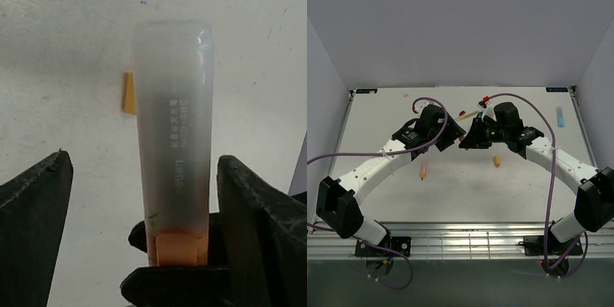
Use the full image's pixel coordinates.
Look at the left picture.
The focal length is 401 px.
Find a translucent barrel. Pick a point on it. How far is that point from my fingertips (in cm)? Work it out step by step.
Where the fingertips would meet: pixel (142, 161), depth ≈ 14.9 cm
Translucent barrel: pixel (173, 113), depth ≈ 11.9 cm
Forward = object depth − fingertip depth = 11.9 − 14.9 = -3.0 cm
Right of the fingertips ≈ 1.0 cm
Down from the fingertips ≈ -1.8 cm
Distance = √(forward² + right² + down²) = √((-3.0)² + 1.0² + (-1.8)²) = 3.6 cm
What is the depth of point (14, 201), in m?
0.10
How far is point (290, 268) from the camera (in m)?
0.06
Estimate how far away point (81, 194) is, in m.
0.39
